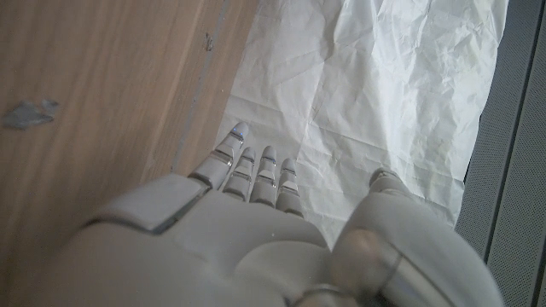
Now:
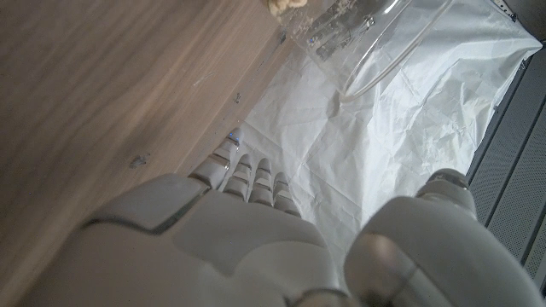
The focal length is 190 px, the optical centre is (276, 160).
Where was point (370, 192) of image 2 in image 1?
[392, 130]
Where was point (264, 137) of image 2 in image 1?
[258, 105]
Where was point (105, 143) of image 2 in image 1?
out of view
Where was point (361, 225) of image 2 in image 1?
[391, 169]
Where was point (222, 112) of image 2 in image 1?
[192, 62]
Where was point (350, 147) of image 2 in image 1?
[358, 85]
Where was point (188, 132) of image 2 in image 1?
[140, 80]
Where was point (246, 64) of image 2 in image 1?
out of view
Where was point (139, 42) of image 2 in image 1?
out of view
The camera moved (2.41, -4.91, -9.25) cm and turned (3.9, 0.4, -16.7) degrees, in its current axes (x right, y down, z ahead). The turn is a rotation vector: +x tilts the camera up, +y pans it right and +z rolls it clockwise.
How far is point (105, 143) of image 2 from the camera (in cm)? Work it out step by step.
Same point in image 1: out of view, so can't triangulate
Depth ~ 13.2 cm
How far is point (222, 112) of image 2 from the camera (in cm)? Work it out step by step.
Same point in image 1: (192, 62)
Lens distortion: small, but non-square pixels can throw off triangulation
Depth ~ 35.4 cm
